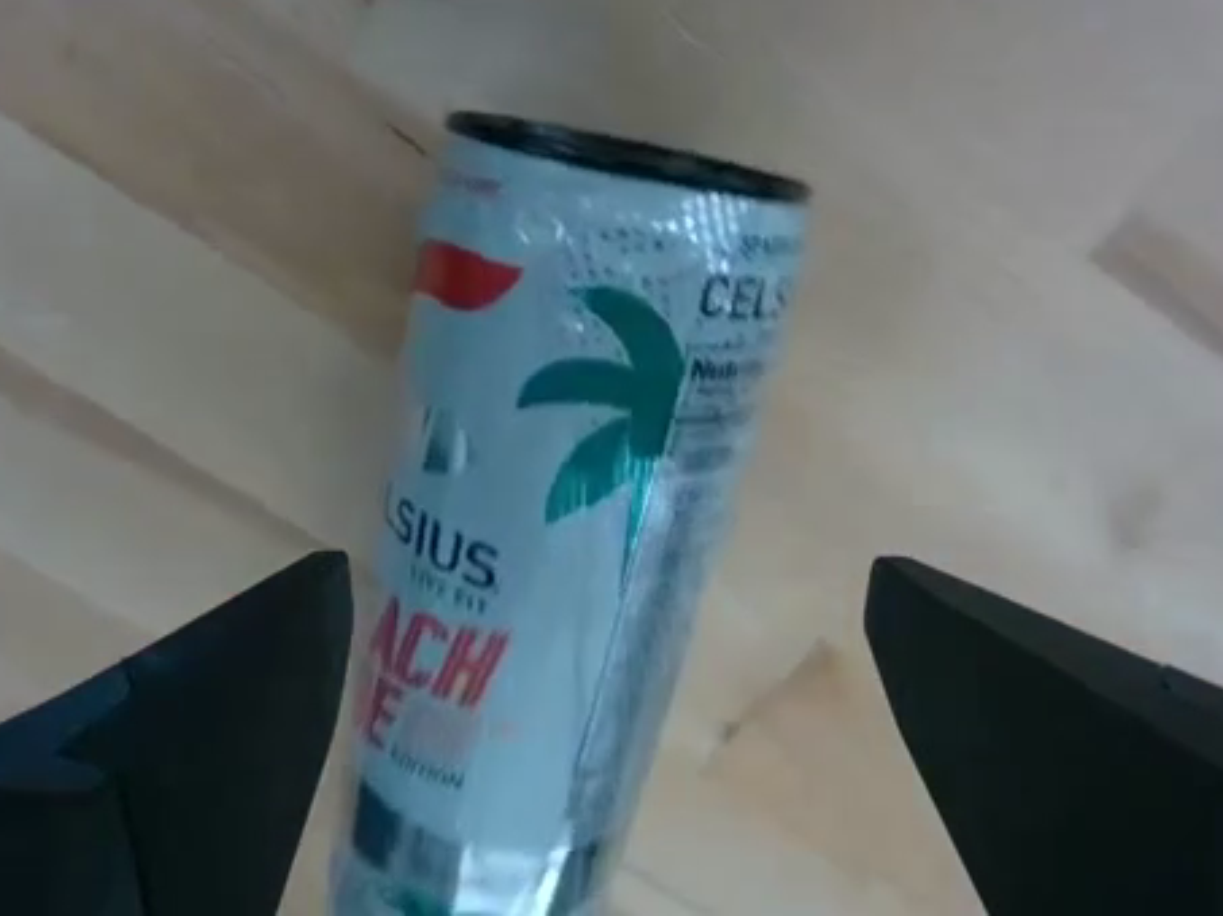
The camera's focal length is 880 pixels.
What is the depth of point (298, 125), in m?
0.163
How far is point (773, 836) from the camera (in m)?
0.208
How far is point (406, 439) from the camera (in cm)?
13.0
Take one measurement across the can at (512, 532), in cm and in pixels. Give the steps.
Physical span: about 5.0 cm
Opposite edges: (385, 507), (706, 572)
Apparent span = sqrt((706 - 385)^2 + (572 - 507)^2) = 328 px
